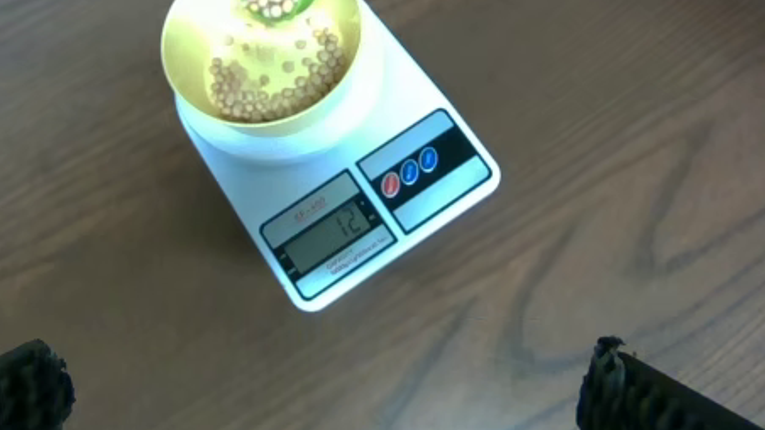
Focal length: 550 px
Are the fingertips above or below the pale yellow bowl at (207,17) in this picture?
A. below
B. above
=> A
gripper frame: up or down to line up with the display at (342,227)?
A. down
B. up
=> A
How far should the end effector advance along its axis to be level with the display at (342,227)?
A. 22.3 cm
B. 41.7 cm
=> A
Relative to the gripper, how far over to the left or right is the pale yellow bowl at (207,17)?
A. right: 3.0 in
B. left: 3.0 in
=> B
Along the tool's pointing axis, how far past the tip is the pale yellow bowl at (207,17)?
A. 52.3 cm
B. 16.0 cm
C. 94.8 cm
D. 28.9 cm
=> D
